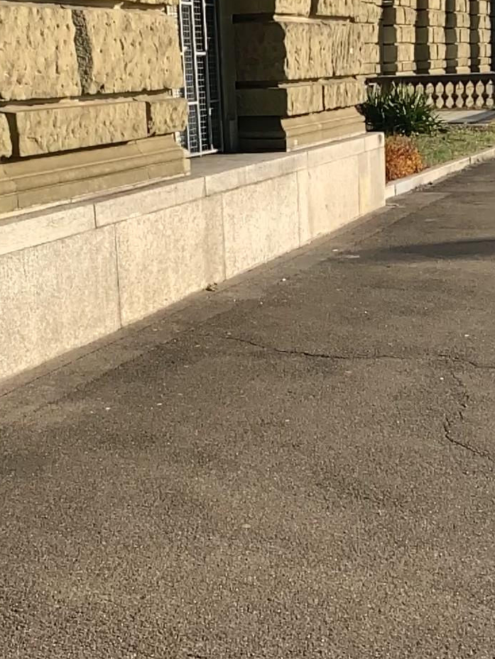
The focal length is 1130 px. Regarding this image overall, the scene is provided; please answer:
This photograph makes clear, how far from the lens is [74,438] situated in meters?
4.47

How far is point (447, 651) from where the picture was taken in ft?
9.46

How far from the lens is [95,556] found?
3.44 meters

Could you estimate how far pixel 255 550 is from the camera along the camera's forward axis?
11.4ft

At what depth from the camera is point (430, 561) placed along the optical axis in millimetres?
3376
